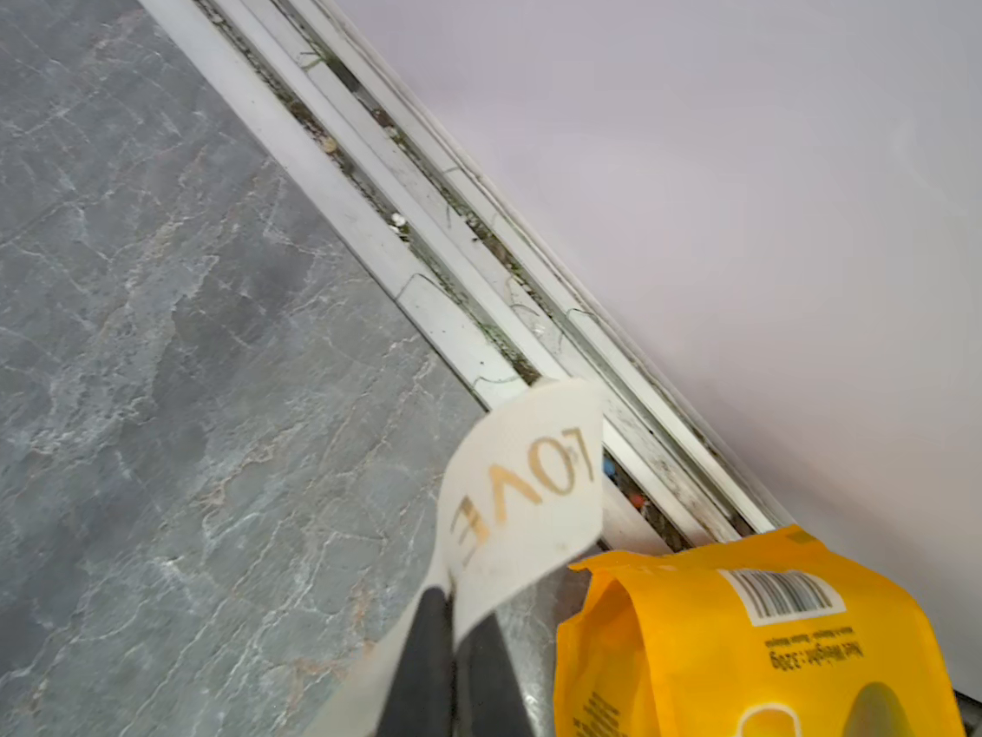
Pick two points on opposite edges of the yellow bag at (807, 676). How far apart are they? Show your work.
Real span ≈ 14.5 cm
Edges: (555, 676), (949, 676)
Span in pixels = 949 - 555 = 394 px
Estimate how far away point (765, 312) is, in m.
0.219
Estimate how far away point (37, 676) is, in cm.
21.3
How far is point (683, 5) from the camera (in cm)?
15.6
